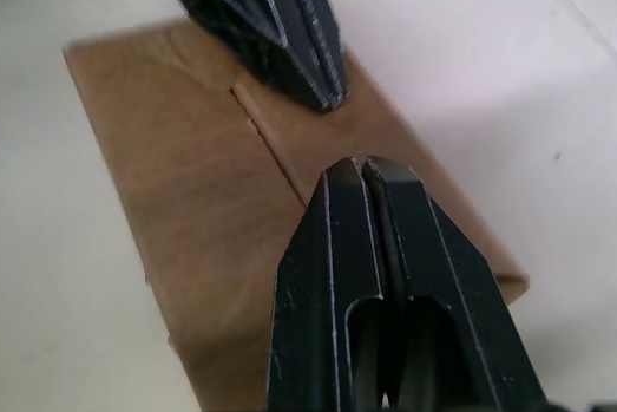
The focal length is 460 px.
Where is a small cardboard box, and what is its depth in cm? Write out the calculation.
Pixel: (216, 159)
Edge pixels: (135, 241), (405, 125)
Apparent span = sqrt((405 - 135)^2 + (241 - 125)^2) = 294 px
Physical span ≈ 7.0 cm
Distance = focal length * physical span / apparent span = 460 * 7.0 / 294 = 11.0 cm
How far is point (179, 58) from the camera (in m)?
0.126
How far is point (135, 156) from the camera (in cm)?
11.1
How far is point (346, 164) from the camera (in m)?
0.101
